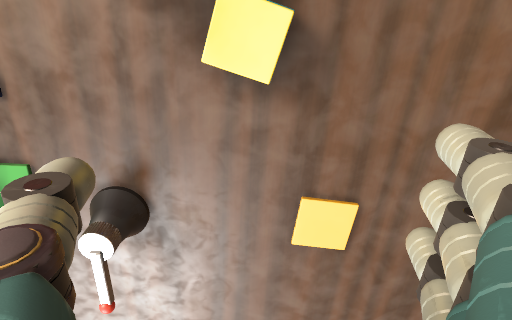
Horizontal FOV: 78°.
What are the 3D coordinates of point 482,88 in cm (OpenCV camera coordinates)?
(29.9, -9.4, 41.7)

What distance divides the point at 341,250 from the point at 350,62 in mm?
308

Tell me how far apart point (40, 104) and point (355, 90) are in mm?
426

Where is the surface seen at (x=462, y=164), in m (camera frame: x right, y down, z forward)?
(0.101, 0.002, 0.155)

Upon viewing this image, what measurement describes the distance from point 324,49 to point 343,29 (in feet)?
0.103

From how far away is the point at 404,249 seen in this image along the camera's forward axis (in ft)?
1.747

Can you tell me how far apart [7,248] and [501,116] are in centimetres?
54.0

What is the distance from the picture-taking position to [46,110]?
433 millimetres

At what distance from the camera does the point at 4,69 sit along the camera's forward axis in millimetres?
410

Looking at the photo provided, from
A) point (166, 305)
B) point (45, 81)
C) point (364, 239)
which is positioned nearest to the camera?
point (45, 81)

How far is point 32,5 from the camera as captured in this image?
0.378 m

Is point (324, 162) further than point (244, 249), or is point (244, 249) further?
point (244, 249)

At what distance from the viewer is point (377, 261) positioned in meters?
0.544

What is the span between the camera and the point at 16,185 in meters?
0.162

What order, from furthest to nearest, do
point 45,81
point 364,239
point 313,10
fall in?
point 364,239 → point 45,81 → point 313,10

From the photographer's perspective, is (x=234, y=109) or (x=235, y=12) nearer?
(x=235, y=12)

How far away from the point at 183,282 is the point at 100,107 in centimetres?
33.2

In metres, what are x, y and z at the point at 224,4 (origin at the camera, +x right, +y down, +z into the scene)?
(-0.033, -0.163, 0.331)

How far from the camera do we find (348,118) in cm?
43.5

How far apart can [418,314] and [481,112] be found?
1.298ft

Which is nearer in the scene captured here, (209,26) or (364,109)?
(209,26)

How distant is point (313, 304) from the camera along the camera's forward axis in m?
0.589

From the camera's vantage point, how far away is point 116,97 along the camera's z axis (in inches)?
16.71
